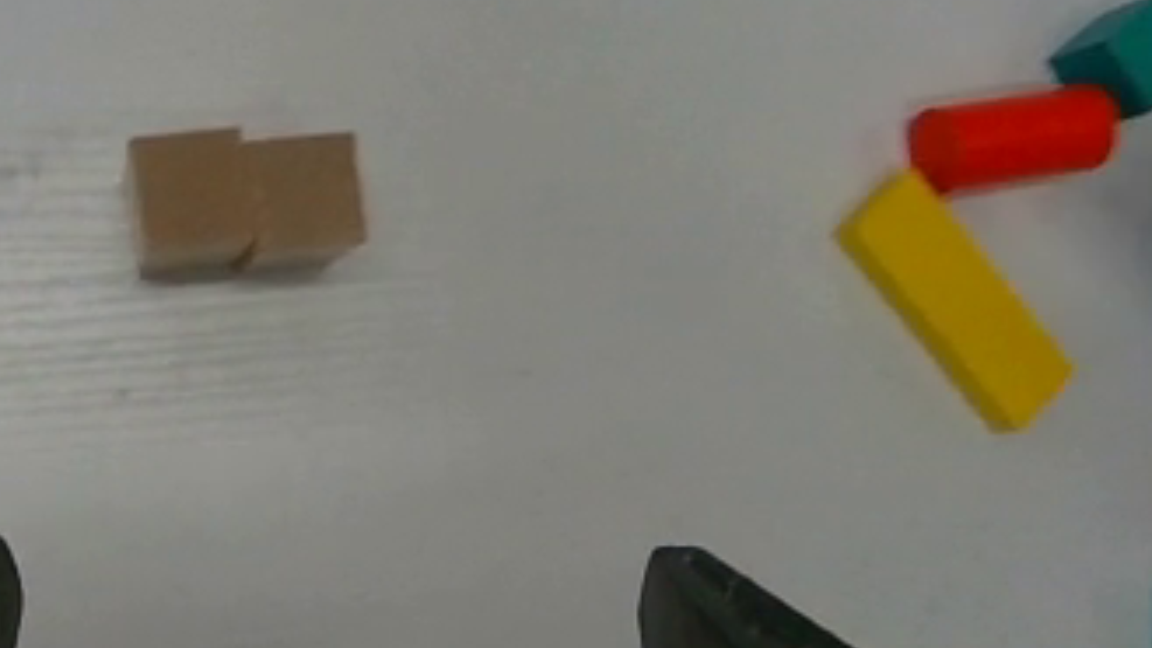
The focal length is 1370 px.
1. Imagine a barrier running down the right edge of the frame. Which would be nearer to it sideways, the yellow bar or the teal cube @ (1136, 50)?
the teal cube
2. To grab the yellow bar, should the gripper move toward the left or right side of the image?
right
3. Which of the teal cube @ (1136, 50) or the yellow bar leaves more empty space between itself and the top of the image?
the yellow bar
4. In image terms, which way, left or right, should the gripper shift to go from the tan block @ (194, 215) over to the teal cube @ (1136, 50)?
right
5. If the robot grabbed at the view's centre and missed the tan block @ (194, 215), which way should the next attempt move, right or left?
left
